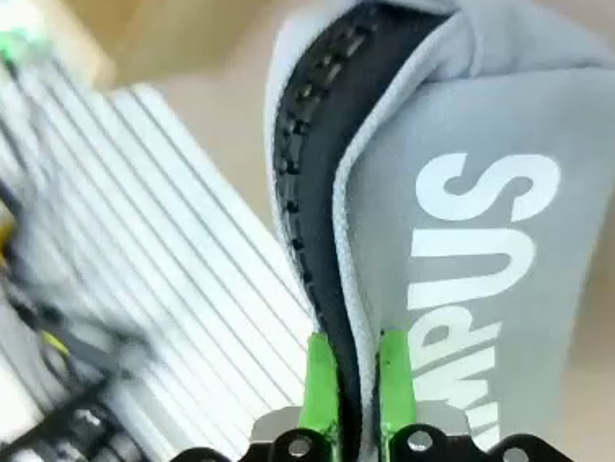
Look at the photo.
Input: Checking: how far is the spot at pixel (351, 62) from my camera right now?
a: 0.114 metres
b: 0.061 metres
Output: a
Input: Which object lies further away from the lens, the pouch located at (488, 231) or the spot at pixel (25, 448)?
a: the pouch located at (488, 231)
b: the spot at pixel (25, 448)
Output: b
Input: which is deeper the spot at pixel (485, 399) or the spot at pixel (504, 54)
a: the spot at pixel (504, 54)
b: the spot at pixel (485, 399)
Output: b
